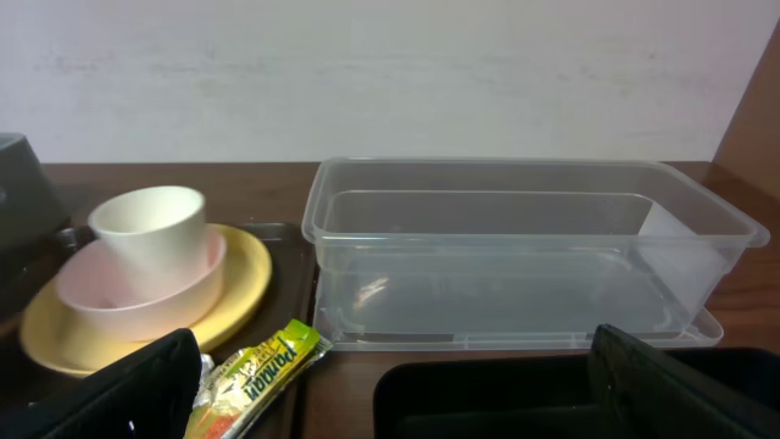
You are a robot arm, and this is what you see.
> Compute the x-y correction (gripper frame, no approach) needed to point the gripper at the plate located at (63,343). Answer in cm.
left: 23.9 cm, down: 13.4 cm
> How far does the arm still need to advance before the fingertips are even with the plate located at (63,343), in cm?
about 15.1 cm
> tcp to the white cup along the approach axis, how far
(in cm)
about 18.0 cm
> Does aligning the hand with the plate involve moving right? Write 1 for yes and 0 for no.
0
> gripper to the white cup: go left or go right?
left
